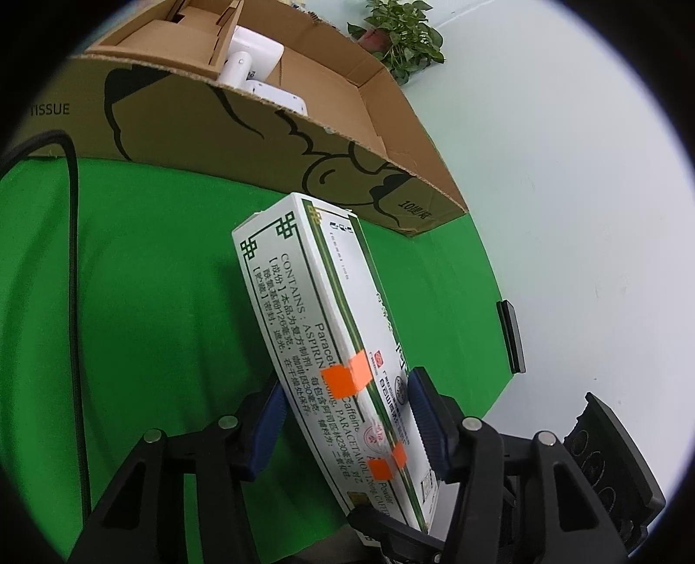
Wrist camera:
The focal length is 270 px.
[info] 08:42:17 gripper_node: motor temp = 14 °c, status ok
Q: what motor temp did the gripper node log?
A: it logged a motor temp of 14 °c.
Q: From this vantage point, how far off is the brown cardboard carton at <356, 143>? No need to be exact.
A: 14cm
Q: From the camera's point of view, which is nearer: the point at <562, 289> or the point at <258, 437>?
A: the point at <258, 437>
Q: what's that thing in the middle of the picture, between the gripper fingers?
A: it's a white medicine box with green trim and orange stickers on it.
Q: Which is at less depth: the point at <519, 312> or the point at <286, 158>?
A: the point at <286, 158>
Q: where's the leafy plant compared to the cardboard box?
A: the leafy plant is just behind the cardboard box, by the wall.
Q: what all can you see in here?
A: a medicine box, a cardboard box with white items in it, a plant, a black cable, a green cloth and a black gripper
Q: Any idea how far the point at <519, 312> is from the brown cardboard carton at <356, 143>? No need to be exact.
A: 60cm
